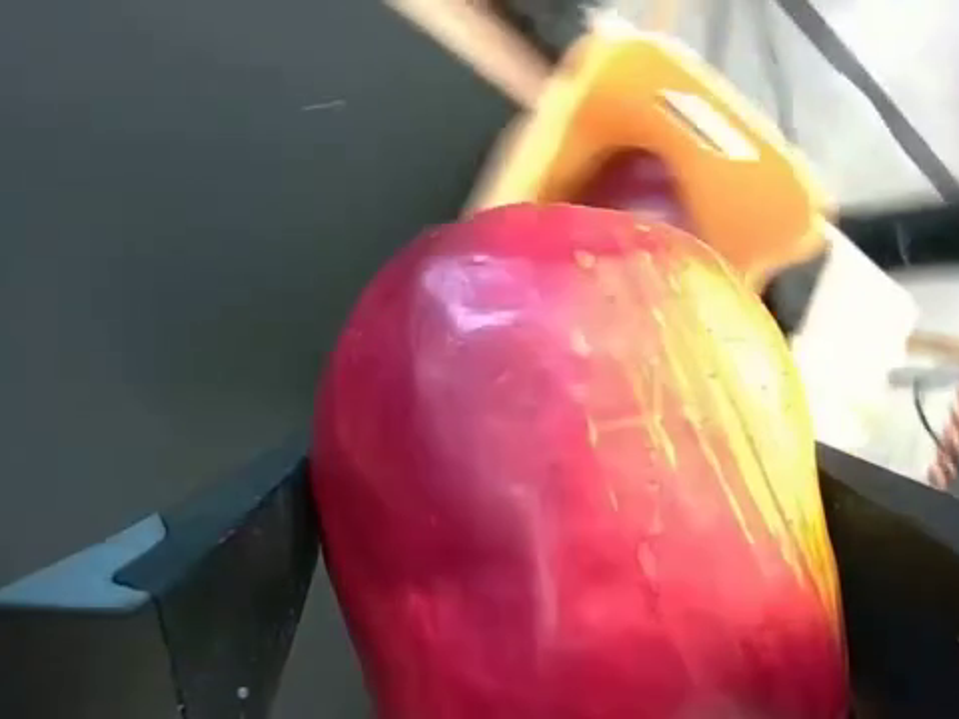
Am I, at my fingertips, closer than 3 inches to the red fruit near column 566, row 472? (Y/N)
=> Y
